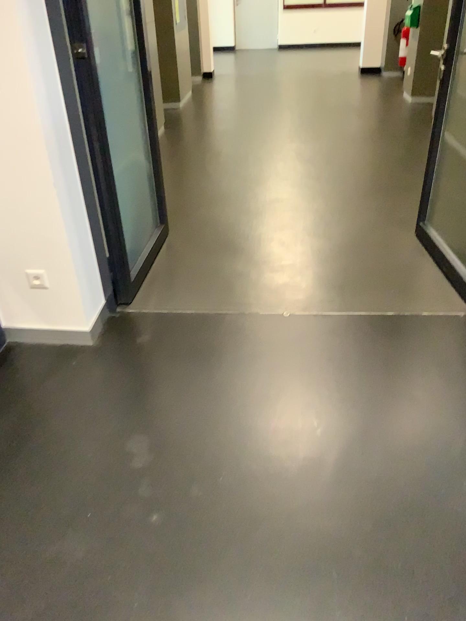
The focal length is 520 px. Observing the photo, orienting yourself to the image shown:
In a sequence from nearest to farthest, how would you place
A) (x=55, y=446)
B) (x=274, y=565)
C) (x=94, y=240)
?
(x=274, y=565) → (x=55, y=446) → (x=94, y=240)

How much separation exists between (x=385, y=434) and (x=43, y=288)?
5.16 ft

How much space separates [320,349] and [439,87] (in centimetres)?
169

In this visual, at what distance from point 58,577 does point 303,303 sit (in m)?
1.65

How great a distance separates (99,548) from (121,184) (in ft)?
6.56

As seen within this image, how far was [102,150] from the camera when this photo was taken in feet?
7.61

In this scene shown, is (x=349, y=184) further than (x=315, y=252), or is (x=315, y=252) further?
(x=349, y=184)

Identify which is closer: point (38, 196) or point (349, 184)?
point (38, 196)

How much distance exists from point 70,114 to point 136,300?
39.0 inches

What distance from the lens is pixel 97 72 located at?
2209 mm

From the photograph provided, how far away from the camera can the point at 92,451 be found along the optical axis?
1865 mm

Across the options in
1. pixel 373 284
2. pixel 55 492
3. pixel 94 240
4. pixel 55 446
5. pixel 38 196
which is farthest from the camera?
pixel 373 284

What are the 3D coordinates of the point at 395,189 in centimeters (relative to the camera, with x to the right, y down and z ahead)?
(123, -91, 395)

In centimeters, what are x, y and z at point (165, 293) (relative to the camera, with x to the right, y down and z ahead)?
(-37, -8, 278)

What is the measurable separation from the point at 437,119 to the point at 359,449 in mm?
2012

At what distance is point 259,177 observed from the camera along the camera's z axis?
4.30 metres

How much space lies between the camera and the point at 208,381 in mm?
2170

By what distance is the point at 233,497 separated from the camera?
1674mm

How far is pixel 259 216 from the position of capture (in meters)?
3.61

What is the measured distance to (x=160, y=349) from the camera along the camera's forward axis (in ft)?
7.78

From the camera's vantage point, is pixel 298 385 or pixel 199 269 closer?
pixel 298 385

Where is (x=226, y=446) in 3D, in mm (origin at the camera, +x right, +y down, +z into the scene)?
(-30, 496, 1861)

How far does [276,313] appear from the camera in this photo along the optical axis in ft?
8.46
